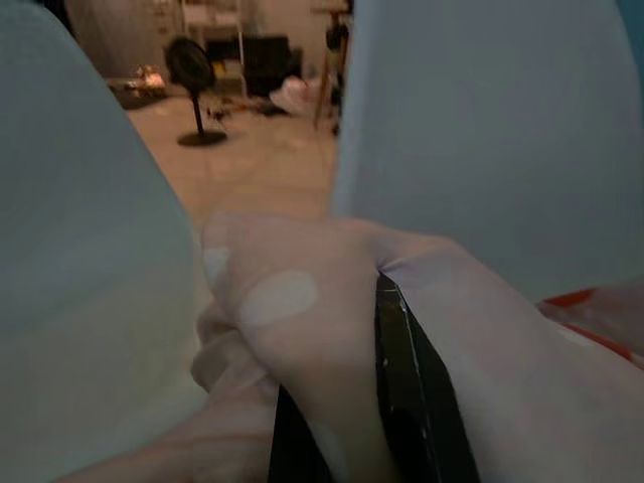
Question: Depth to pixel 556,401, please. Use inches.
Answer: 3.4

Question: Tell me the distance from the camera to pixel 454,282. Use inches.
Answer: 4.6

Question: How far would I have to move to get from pixel 556,401 to pixel 360,424 in a straight line (inches)?
Answer: 1.9

Question: I'd like the distance from the camera to pixel 347,444. Use inches.
Answer: 2.4

Question: How far away does pixel 307,341 sit from the point where this was shot (inches)?
Answer: 2.7

